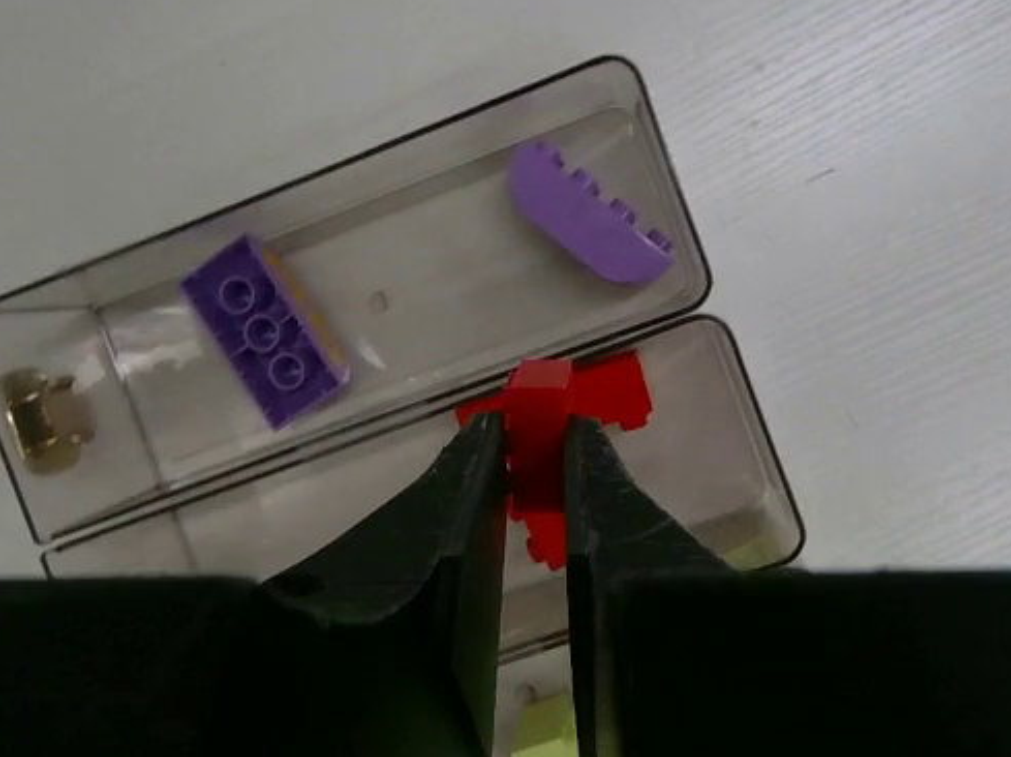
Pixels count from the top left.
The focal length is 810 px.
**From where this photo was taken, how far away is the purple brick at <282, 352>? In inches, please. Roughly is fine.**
11

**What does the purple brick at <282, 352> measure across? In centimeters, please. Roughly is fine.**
4

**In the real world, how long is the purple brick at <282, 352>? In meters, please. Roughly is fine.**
0.07

